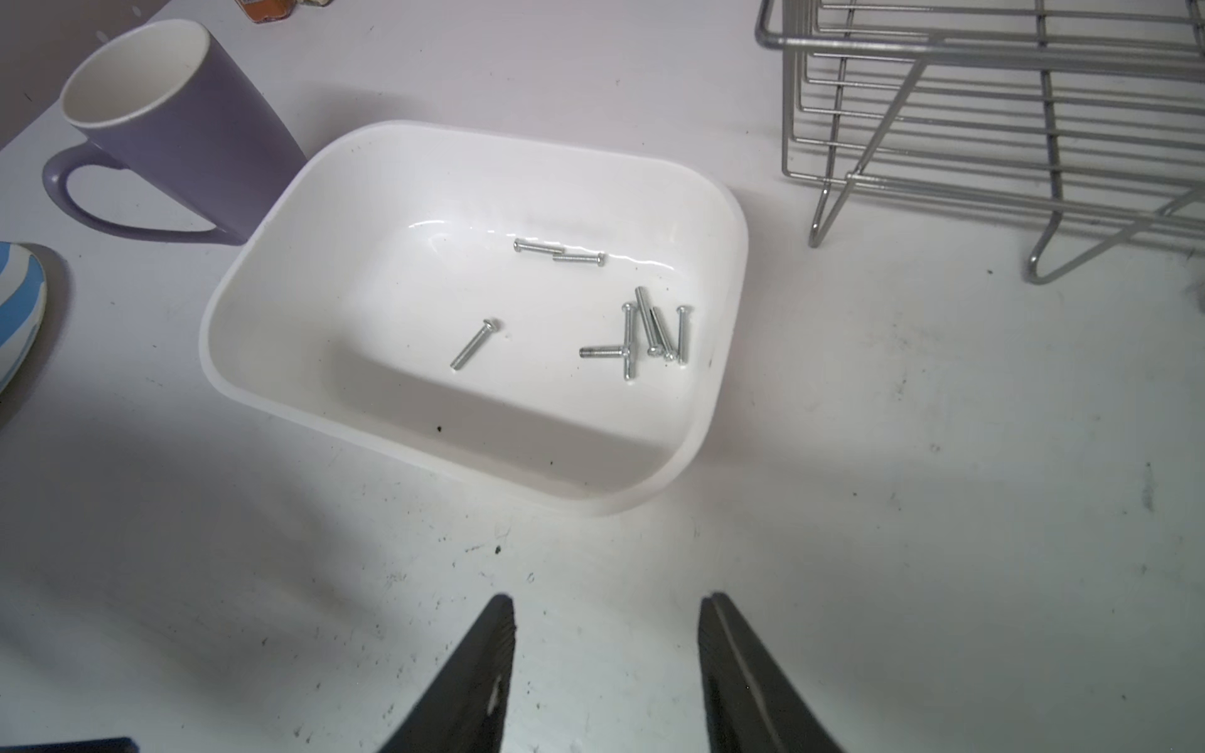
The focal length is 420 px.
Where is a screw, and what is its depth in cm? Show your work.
Position in the image: (487, 331)
Edge pixels: (451, 366), (494, 321)
Size in the image = √((494 - 451)² + (366 - 321)²) = 62 px
True size ≈ 3.5 cm
Depth = focal length · true size / size in the image = 420 · 3.5 / 62 = 23.7 cm
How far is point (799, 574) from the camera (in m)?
0.19
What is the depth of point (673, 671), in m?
0.18
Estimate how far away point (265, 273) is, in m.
0.22
